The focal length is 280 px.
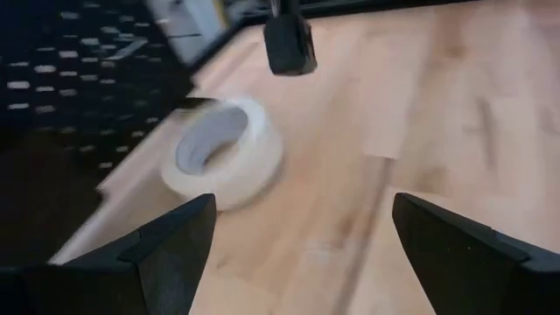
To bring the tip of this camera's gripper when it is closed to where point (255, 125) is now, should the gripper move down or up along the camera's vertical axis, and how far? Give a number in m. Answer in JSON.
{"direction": "up", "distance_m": 0.052}

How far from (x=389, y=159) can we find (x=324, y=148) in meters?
0.06

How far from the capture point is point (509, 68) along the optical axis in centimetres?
28.3

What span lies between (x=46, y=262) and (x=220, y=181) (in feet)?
0.44

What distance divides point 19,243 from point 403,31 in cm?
46.7

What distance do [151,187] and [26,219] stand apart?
0.13 m

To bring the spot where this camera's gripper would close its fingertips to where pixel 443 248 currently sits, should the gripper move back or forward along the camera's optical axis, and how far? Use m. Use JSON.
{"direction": "back", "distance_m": 0.029}

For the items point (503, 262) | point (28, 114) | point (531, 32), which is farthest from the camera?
point (531, 32)

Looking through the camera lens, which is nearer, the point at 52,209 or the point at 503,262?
the point at 503,262

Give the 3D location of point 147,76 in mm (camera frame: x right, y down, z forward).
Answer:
(-160, -100, 335)

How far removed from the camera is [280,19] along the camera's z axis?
0.17m

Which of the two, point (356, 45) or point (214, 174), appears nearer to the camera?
point (214, 174)

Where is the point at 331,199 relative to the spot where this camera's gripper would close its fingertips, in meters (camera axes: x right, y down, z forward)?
(0.031, 0.013, 0.126)

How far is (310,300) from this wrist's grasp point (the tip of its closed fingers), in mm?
104

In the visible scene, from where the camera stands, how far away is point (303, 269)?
0.20 meters

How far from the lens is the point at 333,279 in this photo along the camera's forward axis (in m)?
0.19

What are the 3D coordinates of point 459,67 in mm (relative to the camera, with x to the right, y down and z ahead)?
(193, -101, 306)

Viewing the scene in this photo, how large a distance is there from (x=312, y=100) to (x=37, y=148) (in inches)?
10.33

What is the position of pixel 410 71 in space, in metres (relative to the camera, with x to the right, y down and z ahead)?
(0.149, -0.104, 0.328)

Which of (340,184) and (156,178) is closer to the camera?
(340,184)

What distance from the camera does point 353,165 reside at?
25.4 centimetres

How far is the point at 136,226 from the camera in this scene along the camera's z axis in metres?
0.28

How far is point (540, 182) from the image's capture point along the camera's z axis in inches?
7.68

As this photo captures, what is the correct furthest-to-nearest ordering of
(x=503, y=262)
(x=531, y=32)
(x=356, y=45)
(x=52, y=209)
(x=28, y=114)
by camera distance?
(x=356, y=45) > (x=531, y=32) > (x=28, y=114) > (x=52, y=209) > (x=503, y=262)

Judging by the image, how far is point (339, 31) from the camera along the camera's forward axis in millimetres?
454

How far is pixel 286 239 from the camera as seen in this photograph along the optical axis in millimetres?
221

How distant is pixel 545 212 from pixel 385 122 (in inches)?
5.51
